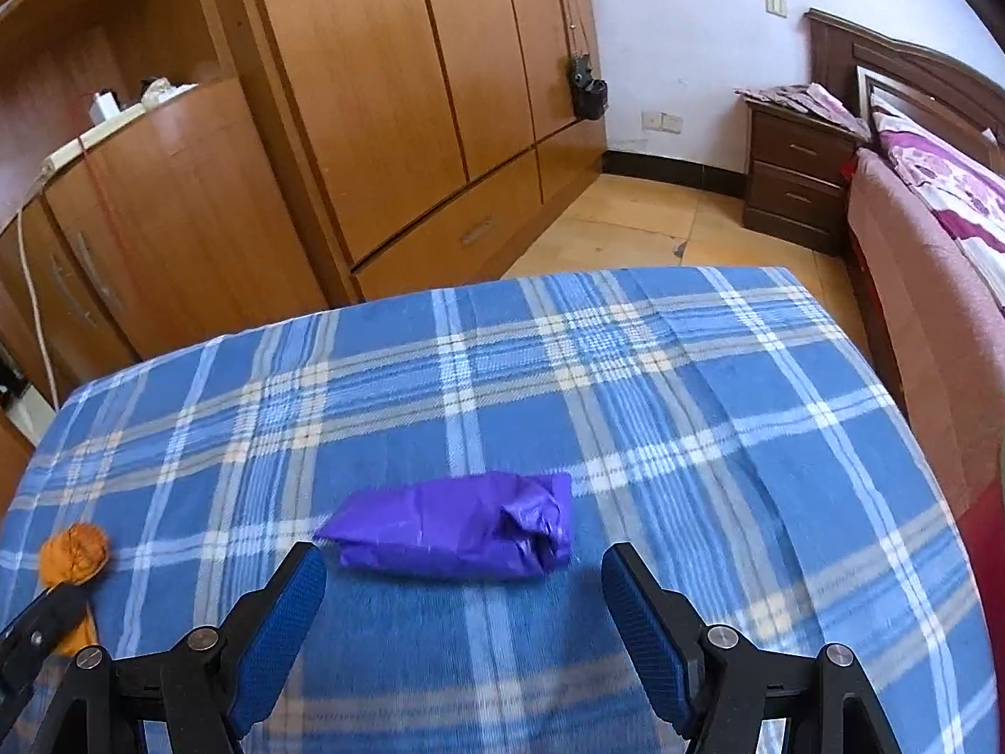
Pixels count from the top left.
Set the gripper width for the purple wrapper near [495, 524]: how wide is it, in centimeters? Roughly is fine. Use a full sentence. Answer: Side to side, the width of the purple wrapper near [495, 524] is about 3 cm.
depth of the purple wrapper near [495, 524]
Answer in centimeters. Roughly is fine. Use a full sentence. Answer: The camera sees the purple wrapper near [495, 524] at a depth of 11 cm.
